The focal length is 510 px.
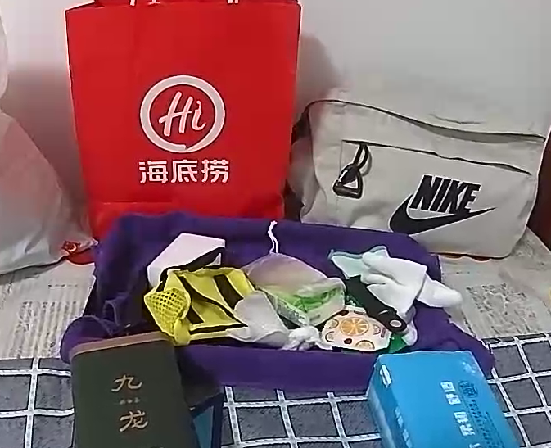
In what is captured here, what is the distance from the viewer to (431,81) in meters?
0.684

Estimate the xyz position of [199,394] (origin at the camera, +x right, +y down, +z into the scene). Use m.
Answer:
(-0.062, 0.137, 0.387)

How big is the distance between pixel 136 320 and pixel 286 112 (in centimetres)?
25.7

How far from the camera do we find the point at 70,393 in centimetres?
36.7

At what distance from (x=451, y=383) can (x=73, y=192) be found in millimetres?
501

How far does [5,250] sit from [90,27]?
23.8 centimetres

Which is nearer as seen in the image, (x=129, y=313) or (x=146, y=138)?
(x=129, y=313)

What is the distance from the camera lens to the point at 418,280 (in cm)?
46.8

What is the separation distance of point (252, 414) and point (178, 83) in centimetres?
31.9

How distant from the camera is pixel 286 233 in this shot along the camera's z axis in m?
0.565

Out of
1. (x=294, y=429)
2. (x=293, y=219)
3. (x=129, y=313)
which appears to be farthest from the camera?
(x=293, y=219)

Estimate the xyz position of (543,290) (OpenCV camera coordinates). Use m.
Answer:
(0.347, 0.070, 0.585)

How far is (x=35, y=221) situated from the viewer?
485 millimetres

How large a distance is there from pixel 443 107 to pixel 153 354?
0.468m

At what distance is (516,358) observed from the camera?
0.453 meters

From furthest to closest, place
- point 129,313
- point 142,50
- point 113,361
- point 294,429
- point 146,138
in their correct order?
point 146,138 → point 142,50 → point 129,313 → point 294,429 → point 113,361

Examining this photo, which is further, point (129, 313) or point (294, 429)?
point (129, 313)

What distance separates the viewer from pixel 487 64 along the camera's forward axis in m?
0.686

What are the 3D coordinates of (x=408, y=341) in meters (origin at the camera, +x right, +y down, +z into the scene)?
(0.123, 0.105, 0.443)

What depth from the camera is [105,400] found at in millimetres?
306

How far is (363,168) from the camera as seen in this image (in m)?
0.569

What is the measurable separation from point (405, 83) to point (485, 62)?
0.556 ft

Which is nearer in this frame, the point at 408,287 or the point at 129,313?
the point at 129,313
